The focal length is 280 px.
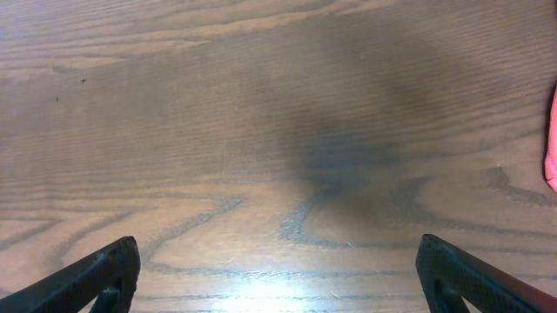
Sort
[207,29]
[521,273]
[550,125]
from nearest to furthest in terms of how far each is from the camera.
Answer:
1. [521,273]
2. [550,125]
3. [207,29]

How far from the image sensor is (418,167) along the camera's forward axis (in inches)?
9.27

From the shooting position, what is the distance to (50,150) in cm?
31.3

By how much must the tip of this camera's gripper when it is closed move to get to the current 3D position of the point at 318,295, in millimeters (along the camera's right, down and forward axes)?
(34, 76, 129)

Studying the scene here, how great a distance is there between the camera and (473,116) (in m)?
0.239

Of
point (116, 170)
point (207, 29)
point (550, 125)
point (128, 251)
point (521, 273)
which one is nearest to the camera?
point (128, 251)

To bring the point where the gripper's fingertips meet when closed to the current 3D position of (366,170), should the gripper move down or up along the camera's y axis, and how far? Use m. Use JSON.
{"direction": "up", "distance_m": 0.021}

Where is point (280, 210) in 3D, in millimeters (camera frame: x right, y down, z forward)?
(4, 49, 247)

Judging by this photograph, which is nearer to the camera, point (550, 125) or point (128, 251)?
point (128, 251)

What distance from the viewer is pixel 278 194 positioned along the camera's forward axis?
25.2 centimetres

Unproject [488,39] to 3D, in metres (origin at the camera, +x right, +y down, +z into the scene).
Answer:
(0.194, -0.106, 0.255)

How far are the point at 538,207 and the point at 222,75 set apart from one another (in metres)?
0.296

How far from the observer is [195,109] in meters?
0.292

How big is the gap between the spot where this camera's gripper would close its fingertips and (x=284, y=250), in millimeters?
150

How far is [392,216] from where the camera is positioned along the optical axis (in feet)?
0.751

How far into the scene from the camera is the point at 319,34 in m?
0.289

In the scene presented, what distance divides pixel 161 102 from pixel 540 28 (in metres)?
0.366

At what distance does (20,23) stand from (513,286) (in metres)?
0.554

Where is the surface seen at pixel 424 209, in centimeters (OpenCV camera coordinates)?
(11.9, 4.3, 22.6)

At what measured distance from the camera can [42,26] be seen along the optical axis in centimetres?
37.3

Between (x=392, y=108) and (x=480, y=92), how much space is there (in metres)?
0.074

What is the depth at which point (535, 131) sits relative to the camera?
22.6cm

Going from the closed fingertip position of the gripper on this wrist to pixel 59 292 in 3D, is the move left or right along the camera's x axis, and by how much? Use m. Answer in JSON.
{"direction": "left", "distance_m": 0.048}

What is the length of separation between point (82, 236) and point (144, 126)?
124 mm

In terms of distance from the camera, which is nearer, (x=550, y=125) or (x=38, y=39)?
(x=550, y=125)

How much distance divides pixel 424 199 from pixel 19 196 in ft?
1.330
